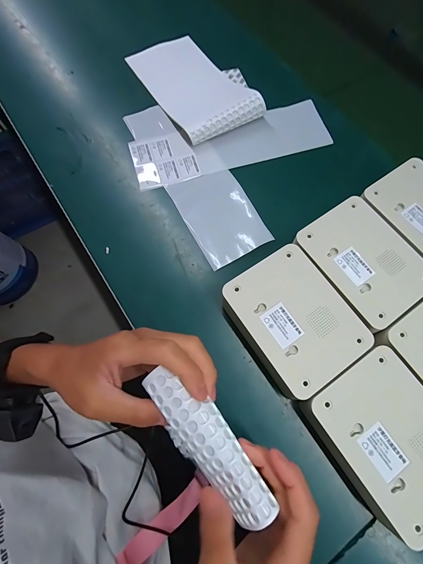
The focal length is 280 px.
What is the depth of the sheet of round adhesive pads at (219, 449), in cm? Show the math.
Opposite edges: (157, 367), (262, 529)
True span ≈ 13.9 cm
Apparent span = √((262 − 157)² + (529 − 367)²) = 193 px
Depth = focal length × true span / apparent span = 280 × 13.9 / 193 = 20.2 cm
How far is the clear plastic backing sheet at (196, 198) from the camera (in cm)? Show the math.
Opposite edges: (155, 106), (244, 255)
True span ≈ 25.3 cm
Apparent span = √((244 − 155)² + (255 − 106)²) = 174 px
Depth = focal length × true span / apparent span = 280 × 25.3 / 174 = 40.7 cm
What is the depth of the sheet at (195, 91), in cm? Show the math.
Opposite edges: (125, 58), (265, 112)
True span ≈ 24.3 cm
Apparent span = √((265 − 125)² + (112 − 58)²) = 150 px
Depth = focal length × true span / apparent span = 280 × 24.3 / 150 = 45.4 cm
